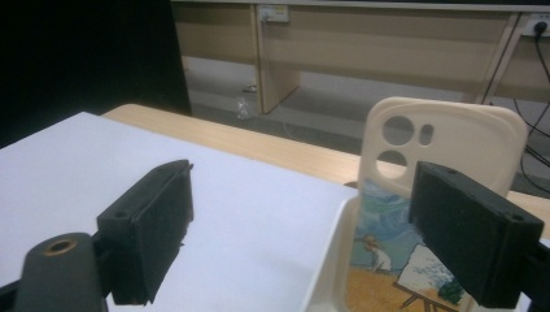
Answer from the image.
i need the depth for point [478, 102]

Approx. 135.9 centimeters.

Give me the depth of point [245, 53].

Approx. 176.3 centimeters.

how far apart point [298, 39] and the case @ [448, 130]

Approx. 154.7 centimeters.

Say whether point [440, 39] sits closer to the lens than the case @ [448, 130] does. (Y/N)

N.

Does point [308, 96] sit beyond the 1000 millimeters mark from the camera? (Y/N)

Y.

